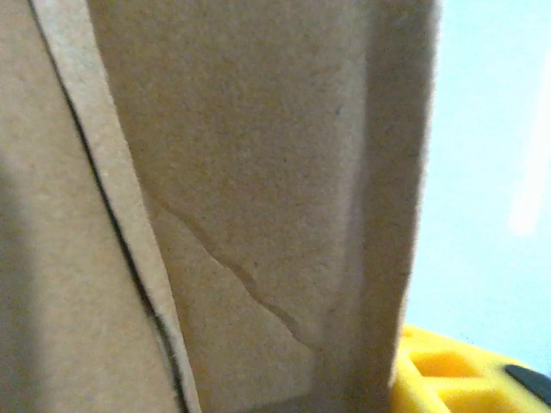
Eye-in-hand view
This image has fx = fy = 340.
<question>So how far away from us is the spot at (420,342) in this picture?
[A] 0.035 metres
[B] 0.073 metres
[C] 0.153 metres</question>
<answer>B</answer>
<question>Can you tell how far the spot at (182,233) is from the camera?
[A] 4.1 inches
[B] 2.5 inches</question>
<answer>B</answer>
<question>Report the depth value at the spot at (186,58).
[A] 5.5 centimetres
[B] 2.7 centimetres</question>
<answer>A</answer>
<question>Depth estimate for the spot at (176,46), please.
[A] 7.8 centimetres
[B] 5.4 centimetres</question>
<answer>B</answer>
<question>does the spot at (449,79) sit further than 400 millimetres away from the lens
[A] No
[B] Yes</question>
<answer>A</answer>
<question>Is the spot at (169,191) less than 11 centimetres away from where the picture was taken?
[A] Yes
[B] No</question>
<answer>A</answer>
